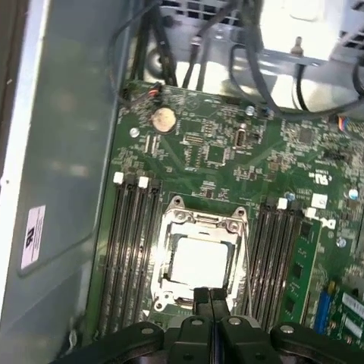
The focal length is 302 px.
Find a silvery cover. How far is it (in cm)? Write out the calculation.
Location: (207, 222)
Edge pixels: (158, 253), (243, 263)
Apparent span = √((243 − 158)² + (263 − 253)²) = 86 px
True span ≈ 7.4 cm
Distance from the camera = focal length × true span ÷ apparent span = 302 × 7.4 ÷ 86 = 26.0 cm
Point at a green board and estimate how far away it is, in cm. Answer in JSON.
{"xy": [217, 152], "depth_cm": 25.9}
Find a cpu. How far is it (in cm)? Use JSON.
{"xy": [199, 261], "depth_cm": 25.5}
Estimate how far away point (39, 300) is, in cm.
17.2
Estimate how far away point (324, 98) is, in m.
0.271
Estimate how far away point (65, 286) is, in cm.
21.4
